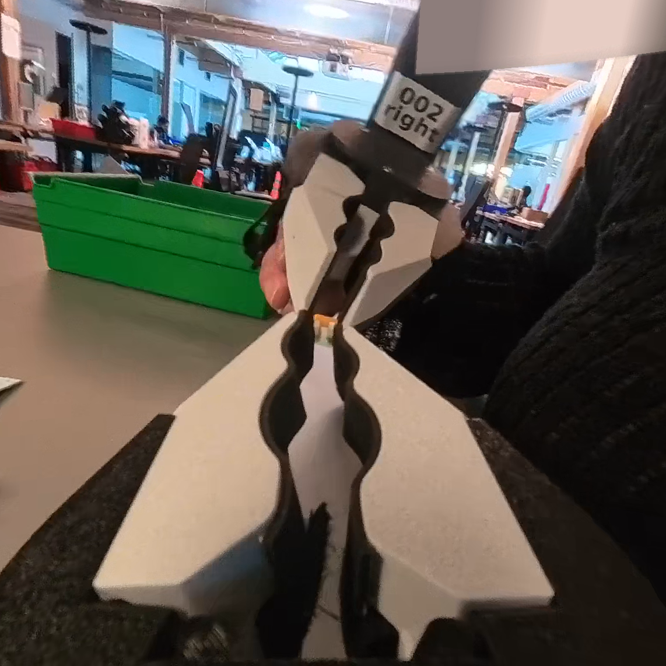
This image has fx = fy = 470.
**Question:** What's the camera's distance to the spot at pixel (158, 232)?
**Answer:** around 49.6 cm

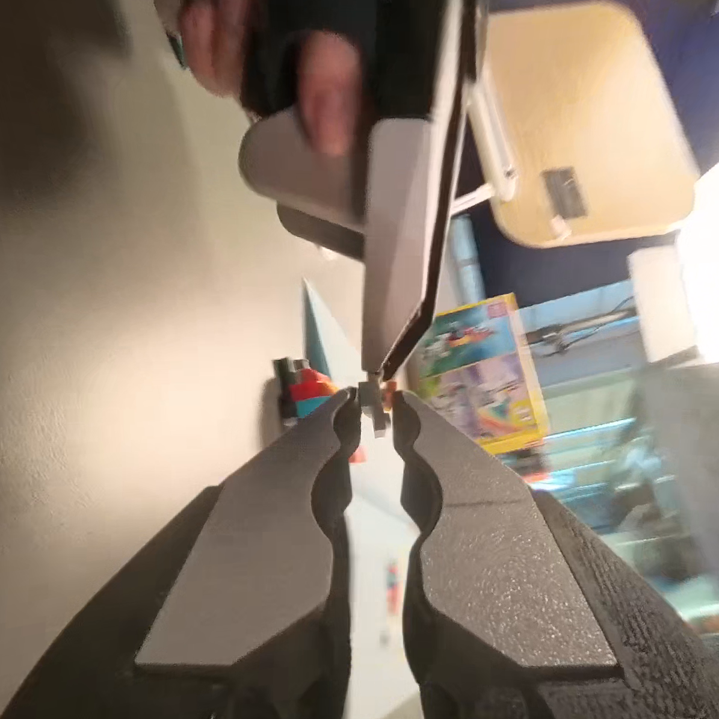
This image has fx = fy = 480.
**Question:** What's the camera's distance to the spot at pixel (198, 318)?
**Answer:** around 18.1 cm

